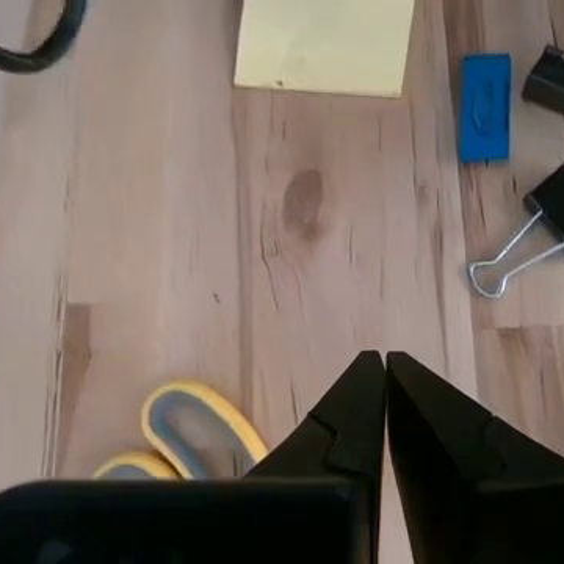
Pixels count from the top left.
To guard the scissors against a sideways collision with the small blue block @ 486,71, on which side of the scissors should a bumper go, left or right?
right

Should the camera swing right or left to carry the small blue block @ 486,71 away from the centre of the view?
left

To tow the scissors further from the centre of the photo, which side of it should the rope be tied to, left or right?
left

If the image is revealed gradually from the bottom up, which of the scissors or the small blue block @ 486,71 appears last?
the small blue block

